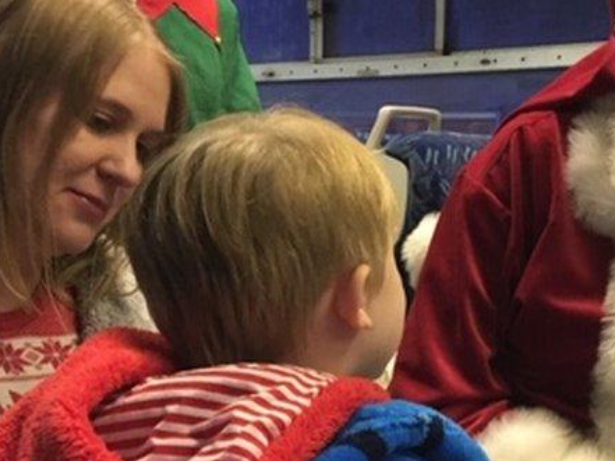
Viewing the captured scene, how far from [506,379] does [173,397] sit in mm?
814

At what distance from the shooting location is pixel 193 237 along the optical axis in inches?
37.1

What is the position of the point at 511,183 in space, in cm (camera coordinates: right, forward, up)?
(29, 152, 7)

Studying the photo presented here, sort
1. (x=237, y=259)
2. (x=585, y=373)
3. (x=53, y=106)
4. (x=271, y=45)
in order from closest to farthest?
1. (x=237, y=259)
2. (x=53, y=106)
3. (x=585, y=373)
4. (x=271, y=45)

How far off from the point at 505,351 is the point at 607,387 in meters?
0.17

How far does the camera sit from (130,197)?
1073 millimetres

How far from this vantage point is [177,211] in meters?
0.95

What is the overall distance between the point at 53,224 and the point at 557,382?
0.74m

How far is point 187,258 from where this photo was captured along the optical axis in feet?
3.12

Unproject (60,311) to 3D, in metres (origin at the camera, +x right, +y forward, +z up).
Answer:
(-0.29, 1.29, -0.10)

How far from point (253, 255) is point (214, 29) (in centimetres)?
127

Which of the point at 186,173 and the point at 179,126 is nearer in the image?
the point at 186,173

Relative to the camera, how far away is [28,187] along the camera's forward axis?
3.87ft

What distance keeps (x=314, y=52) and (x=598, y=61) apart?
3.16m

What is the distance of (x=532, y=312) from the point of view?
4.85ft

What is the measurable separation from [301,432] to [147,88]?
0.54 metres

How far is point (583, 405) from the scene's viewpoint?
58.7 inches

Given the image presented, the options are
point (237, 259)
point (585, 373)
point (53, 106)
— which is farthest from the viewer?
point (585, 373)

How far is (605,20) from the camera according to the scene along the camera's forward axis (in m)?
3.64

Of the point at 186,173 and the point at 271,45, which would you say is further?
the point at 271,45

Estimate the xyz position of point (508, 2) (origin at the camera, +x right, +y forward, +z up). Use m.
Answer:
(0.74, 3.93, 0.84)

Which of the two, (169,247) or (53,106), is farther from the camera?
(53,106)

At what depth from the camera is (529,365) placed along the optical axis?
60.0 inches
